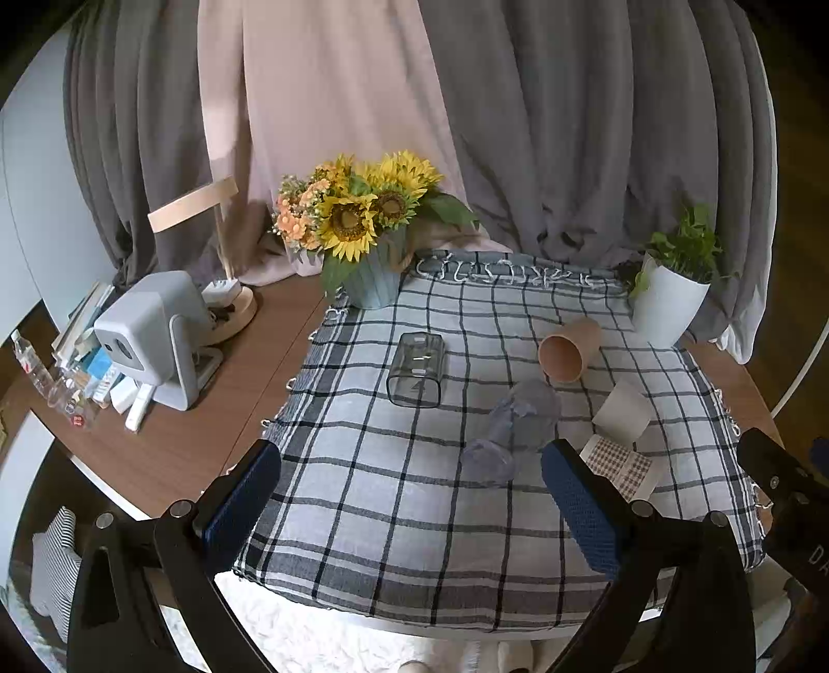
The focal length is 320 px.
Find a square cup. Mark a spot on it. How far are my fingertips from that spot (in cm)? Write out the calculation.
Where the fingertips would meet: at (410, 434), depth ≈ 13.1 cm
Square cup: at (417, 376), depth ≈ 37.1 cm
Forward = object depth − fingertip depth = 37.1 − 13.1 = 24.0 cm
Right of the fingertips ≈ 0.9 cm
Down from the fingertips ≈ -0.6 cm
Straight-line distance = √(forward² + right² + down²) = √(24.0² + 0.9² + (-0.6)²) = 24.0 cm
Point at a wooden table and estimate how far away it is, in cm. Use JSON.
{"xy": [208, 435], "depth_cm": 38.1}
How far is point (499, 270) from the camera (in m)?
0.616
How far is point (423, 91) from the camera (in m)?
0.438
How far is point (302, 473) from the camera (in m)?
0.337
